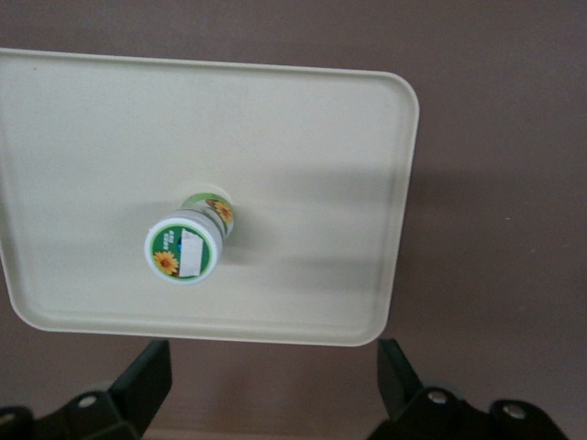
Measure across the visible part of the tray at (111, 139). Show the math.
Actual span ~ 27.1 cm
Edge pixels: (193, 337), (210, 62)
Span in the image = sqrt((210 - 193)**2 + (337 - 62)**2) = 276 px
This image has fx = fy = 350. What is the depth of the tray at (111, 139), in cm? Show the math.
Distance from the camera = focal length * actual span / span in the image = 350 * 27.1 / 276 = 34.4 cm
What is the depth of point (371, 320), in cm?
37.2
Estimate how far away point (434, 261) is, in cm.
35.5
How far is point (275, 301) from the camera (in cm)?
36.6
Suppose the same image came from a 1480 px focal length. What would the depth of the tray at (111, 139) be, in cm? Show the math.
Distance from the camera = focal length * actual span / span in the image = 1480 * 27.1 / 276 = 145.3 cm
